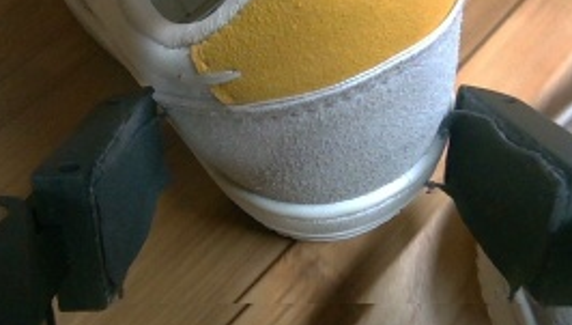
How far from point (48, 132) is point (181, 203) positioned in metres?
0.05

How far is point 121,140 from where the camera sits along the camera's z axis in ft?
0.27

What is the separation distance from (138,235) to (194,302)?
3.9 cm

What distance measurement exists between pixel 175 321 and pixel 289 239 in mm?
35

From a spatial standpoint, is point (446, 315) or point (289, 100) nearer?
point (289, 100)

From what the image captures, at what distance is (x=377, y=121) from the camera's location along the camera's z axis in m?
0.08

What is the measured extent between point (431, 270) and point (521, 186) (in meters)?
0.05

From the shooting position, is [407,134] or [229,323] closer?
[407,134]

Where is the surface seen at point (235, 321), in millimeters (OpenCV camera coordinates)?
(-13, 40, 119)

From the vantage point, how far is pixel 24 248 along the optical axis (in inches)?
2.45

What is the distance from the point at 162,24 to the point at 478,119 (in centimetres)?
6.2

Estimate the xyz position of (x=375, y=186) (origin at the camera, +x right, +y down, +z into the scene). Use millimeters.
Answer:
(18, 5, 94)

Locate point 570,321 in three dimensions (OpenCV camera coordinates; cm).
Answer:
(6.2, 3.5, 10.5)

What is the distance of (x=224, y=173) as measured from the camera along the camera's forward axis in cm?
9.7

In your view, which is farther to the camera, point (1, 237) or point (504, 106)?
point (504, 106)

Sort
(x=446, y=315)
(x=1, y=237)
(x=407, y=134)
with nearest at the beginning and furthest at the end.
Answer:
(x=1, y=237)
(x=407, y=134)
(x=446, y=315)

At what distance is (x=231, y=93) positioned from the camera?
3.12 inches

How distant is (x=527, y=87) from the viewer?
13.5 cm

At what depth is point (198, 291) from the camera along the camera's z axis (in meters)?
0.12

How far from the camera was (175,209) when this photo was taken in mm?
128

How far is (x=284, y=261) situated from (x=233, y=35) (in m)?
0.07

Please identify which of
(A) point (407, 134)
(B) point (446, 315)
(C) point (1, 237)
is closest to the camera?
(C) point (1, 237)

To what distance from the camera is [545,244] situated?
0.254 ft
